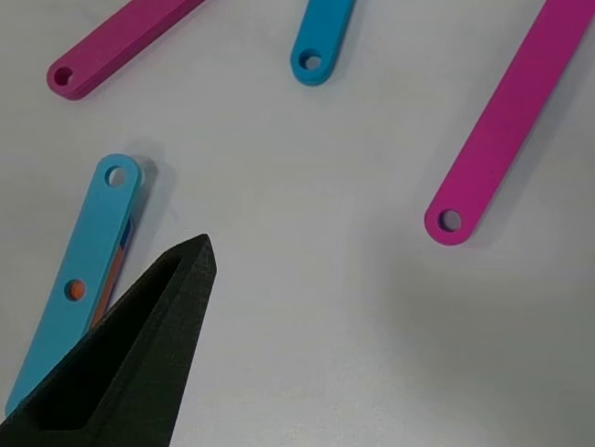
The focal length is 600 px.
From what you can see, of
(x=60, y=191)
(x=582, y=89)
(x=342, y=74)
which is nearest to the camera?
(x=582, y=89)

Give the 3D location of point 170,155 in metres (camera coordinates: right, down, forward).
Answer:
(-0.054, -0.029, 0.275)

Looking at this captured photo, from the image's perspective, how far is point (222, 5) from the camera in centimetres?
28.6

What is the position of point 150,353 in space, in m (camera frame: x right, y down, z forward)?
(-0.022, 0.020, 0.094)

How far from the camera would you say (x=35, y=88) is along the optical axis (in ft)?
0.987

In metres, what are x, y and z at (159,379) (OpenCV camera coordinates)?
(-0.022, 0.025, 0.097)

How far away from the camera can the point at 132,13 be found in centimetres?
28.6

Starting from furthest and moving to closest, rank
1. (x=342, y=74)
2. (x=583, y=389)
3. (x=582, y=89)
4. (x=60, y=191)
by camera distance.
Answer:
(x=60, y=191) > (x=342, y=74) > (x=582, y=89) > (x=583, y=389)

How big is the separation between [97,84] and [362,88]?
122 millimetres

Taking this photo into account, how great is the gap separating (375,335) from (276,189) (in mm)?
75

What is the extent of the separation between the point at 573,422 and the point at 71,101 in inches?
10.14

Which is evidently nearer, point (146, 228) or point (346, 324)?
point (346, 324)

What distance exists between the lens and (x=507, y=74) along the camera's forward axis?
0.231 metres

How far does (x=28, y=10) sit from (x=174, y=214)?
0.129m

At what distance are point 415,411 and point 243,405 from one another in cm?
6.9

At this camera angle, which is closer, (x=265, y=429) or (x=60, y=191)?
(x=265, y=429)

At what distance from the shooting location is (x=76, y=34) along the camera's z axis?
302mm

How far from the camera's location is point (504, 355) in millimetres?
218

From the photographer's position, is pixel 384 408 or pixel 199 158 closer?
pixel 384 408

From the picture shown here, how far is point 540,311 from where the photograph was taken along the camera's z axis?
21.8cm

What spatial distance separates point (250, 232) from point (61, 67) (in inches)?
4.54

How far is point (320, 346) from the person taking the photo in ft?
0.782

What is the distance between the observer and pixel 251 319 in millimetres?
248
